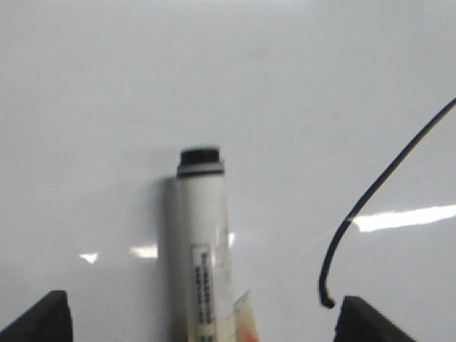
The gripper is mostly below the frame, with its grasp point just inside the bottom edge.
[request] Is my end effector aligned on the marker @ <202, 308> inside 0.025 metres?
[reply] Yes.
